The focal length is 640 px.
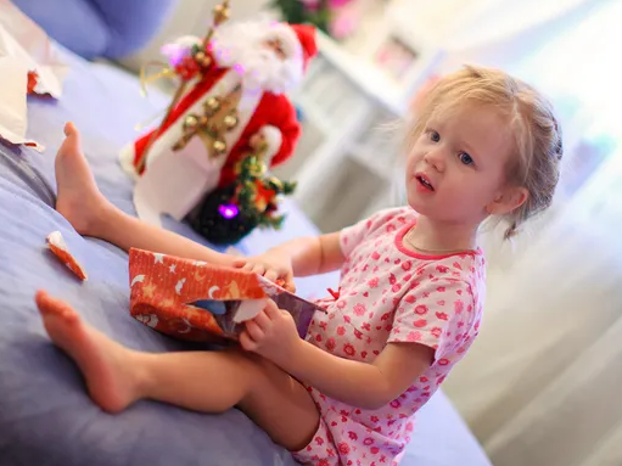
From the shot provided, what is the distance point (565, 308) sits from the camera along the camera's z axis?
1431 mm

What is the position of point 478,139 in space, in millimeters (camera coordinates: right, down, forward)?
(207, -116, 781)

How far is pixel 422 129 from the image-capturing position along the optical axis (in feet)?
2.90

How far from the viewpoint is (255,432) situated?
72cm

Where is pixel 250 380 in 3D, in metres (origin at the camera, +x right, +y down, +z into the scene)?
(-0.07, 0.17, 0.73)

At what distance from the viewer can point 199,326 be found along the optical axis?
730mm

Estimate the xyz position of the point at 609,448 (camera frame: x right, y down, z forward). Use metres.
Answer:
(0.60, 0.43, 1.27)

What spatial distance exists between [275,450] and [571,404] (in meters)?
0.87

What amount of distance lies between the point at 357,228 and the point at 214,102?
379mm

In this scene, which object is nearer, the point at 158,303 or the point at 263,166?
the point at 158,303

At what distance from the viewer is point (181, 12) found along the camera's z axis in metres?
2.33

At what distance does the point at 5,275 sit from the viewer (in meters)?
0.60

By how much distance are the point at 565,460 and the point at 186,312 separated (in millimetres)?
999

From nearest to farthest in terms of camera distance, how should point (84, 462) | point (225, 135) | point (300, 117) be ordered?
point (84, 462), point (225, 135), point (300, 117)

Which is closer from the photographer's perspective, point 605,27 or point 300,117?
point 605,27

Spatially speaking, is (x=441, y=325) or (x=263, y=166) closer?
(x=441, y=325)

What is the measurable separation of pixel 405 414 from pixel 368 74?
162cm

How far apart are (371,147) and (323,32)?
0.55 meters

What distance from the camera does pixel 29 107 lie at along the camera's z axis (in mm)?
1026

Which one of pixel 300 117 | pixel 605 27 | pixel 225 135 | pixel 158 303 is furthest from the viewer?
pixel 300 117

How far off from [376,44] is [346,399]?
1988mm

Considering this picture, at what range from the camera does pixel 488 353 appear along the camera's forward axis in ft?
5.03

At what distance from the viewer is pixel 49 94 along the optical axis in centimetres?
110
